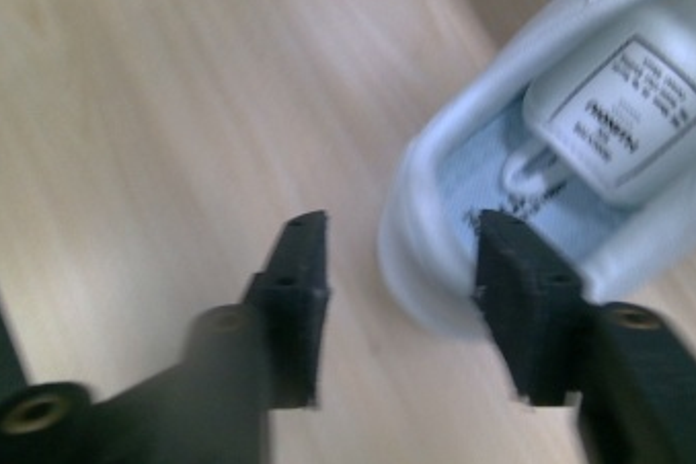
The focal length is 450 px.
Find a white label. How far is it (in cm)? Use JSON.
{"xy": [637, 105], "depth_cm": 15.0}
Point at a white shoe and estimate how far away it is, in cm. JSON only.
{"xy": [477, 148], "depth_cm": 17.5}
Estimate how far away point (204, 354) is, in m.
0.07
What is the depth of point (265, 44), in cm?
23.7
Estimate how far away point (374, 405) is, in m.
0.20
